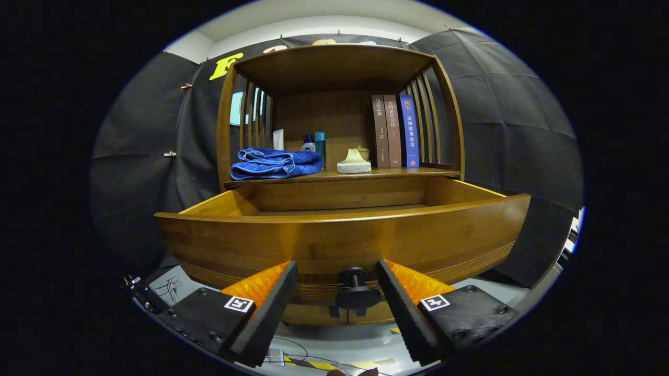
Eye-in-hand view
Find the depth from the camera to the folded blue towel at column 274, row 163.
13.1 in

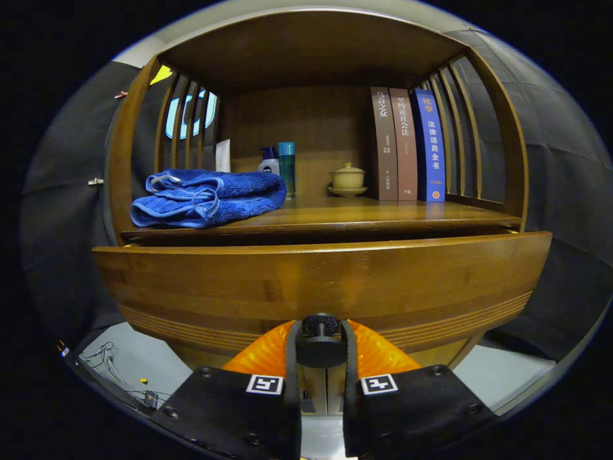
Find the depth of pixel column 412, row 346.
5.6 in

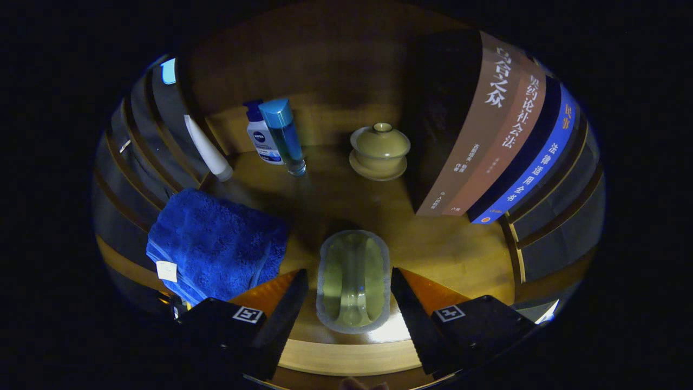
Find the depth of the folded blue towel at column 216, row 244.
5.5 in

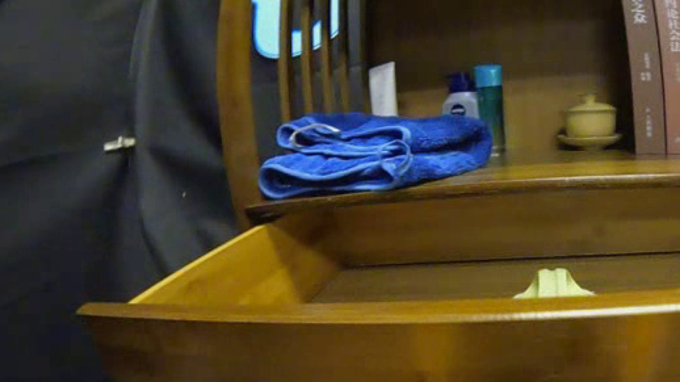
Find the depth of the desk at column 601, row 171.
11.5 in

